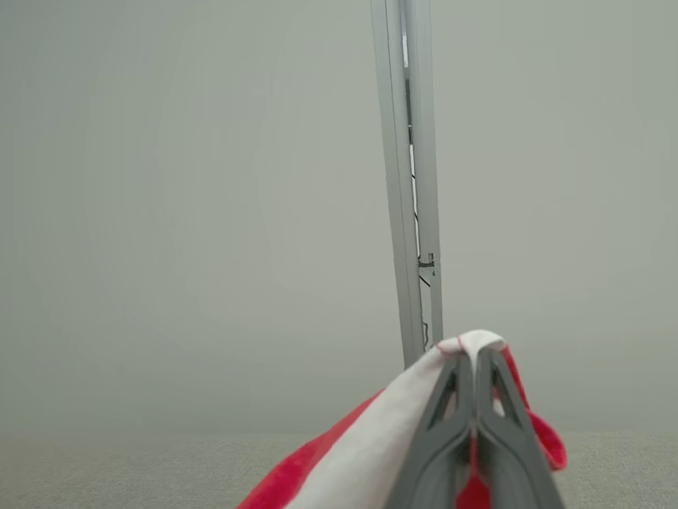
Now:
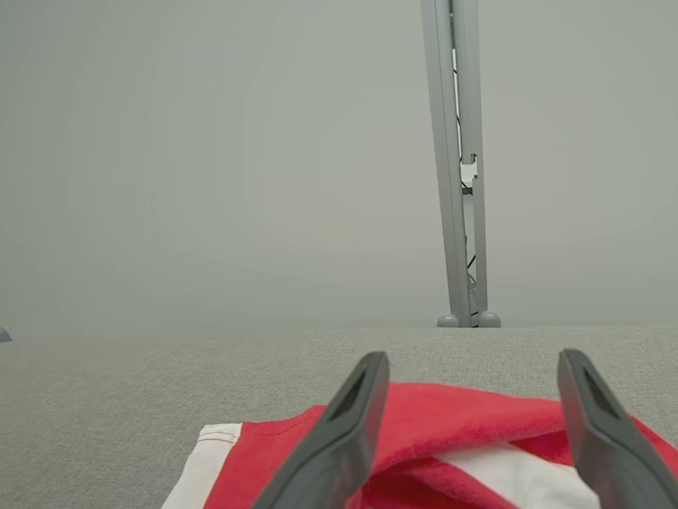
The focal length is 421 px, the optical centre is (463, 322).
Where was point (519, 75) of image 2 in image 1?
[473, 183]
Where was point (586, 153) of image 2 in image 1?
[538, 254]
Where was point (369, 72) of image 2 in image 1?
[330, 176]
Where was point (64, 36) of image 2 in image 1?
[27, 127]
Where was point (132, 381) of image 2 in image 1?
[47, 504]
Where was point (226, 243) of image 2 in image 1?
[178, 330]
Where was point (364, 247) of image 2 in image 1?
[321, 337]
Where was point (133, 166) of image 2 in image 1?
[86, 253]
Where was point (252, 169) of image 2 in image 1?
[209, 260]
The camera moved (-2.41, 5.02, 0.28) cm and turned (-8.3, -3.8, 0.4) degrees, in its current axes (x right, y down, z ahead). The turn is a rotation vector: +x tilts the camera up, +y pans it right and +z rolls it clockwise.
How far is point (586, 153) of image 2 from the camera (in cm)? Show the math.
In image 1: (538, 254)
Lens distortion: small
With the camera's turn undone = (538, 254) rotated by (8.3, 3.8, -0.4) degrees = (570, 187)
Parallax in y = 187 - 153 = 34 px
Pixels from centre = 187 - 322 = -135 px
Depth = (focal length * move down - pixels from centre * move ahead) / parallax = (421 * 5.02 - (-135) * 0.28) / 34 = (2113.42 - (-37.8)) / 34 = 2151.22 / 34 = 63.3 cm
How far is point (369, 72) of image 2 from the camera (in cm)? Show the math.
In image 1: (330, 176)
Lens distortion: small
With the camera's turn undone = (330, 176) rotated by (8.3, 3.8, -0.4) degrees = (352, 108)
Parallax in y = 108 - 72 = 36 px
Pixels from centre = 108 - 322 = -214 px
Depth = (focal length * move down - pixels from centre * move ahead) / parallax = (421 * 5.02 - (-214) * 0.28) / 36 = (2113.42 - (-59.92)) / 36 = 2173.34 / 36 = 60.4 cm
